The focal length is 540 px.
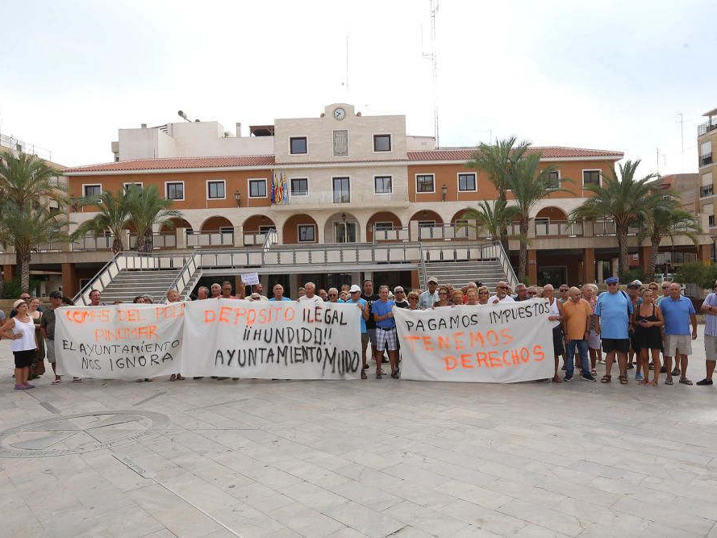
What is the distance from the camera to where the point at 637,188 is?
28.8 metres

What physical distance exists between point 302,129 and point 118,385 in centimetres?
3142

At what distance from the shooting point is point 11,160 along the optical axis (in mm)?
30281

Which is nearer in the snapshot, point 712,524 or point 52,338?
point 712,524

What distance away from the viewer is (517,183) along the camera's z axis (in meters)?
29.3

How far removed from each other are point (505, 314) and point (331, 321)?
318 centimetres

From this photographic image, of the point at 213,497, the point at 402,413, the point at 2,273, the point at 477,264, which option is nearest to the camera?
the point at 213,497

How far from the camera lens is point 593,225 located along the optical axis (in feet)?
107

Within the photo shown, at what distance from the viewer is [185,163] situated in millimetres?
39861

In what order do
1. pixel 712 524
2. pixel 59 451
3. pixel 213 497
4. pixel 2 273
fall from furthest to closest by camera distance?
pixel 2 273 > pixel 59 451 > pixel 213 497 > pixel 712 524

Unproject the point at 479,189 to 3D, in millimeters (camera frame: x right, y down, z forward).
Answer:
(8515, -5617, 37608)

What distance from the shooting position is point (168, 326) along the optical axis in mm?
10330

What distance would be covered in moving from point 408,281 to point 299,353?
84.3ft

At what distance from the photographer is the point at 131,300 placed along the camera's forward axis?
24722mm

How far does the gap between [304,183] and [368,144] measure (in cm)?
535

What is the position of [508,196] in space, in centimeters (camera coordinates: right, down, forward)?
(1033, -500, 3674)

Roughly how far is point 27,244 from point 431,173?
25.2 metres

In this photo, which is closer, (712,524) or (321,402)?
(712,524)

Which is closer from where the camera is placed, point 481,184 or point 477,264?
point 477,264

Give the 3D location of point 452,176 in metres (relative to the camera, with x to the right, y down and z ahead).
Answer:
(6.66, -6.54, 37.76)

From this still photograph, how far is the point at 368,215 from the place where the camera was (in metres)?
37.6

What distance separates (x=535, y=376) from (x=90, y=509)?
7.15 m

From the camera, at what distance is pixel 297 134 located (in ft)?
128
